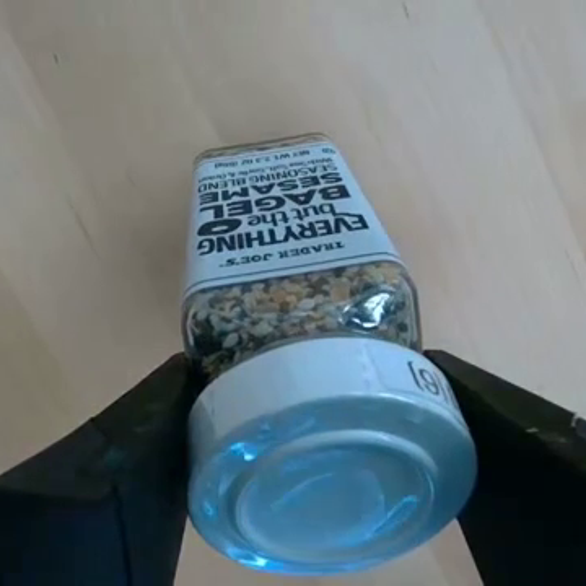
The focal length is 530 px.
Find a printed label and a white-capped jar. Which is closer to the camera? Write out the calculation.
Printed label: pixel (284, 218), depth ≈ 11.3 cm
White-capped jar: pixel (331, 446), depth ≈ 7.5 cm
Compare the depths: 7.5 < 11.3
Answer: white-capped jar
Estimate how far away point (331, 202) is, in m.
0.116
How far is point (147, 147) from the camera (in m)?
0.183
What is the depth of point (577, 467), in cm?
6.2
